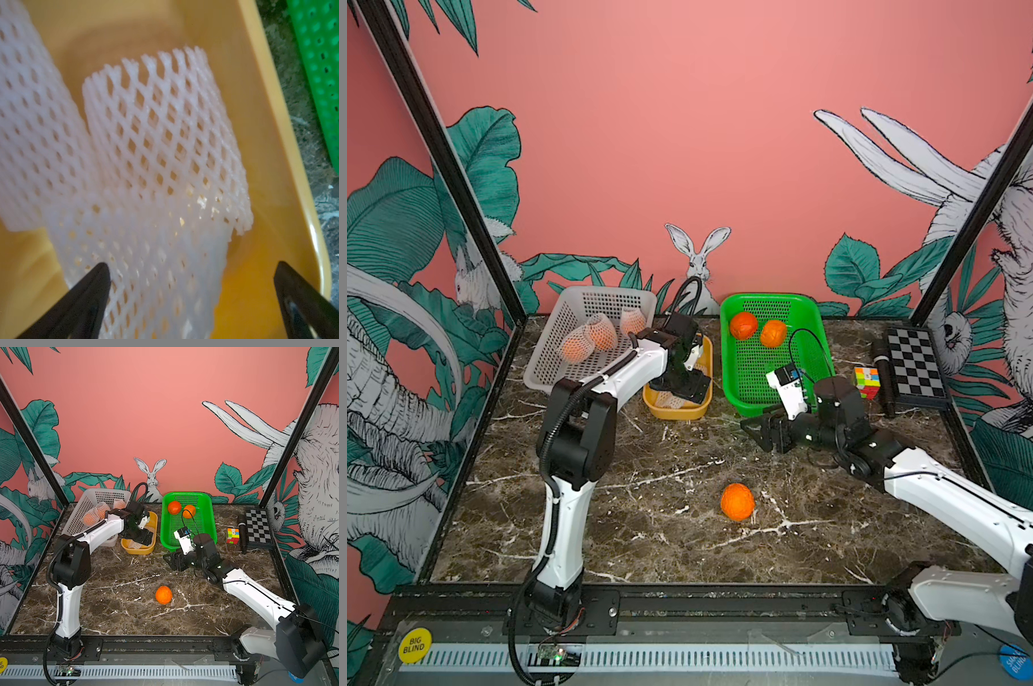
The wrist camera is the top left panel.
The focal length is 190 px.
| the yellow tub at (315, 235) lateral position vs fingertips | 5.3 centimeters to the right |
